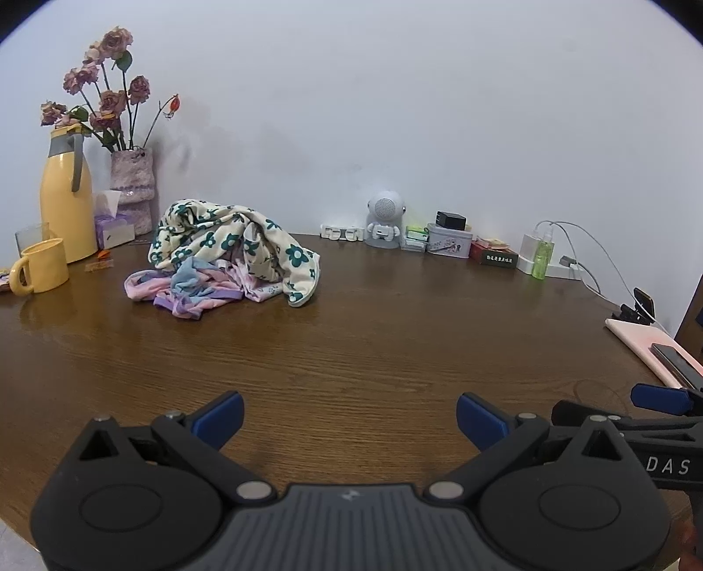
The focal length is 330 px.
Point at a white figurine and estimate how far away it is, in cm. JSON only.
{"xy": [386, 207], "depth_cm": 76.8}
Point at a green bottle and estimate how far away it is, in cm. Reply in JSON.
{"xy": [543, 256], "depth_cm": 68.5}
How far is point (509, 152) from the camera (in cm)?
65.3
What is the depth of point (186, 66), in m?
0.673
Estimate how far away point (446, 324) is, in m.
0.417
